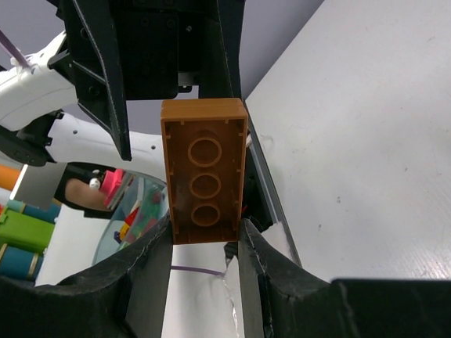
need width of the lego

32 mm

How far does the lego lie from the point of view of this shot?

125 mm

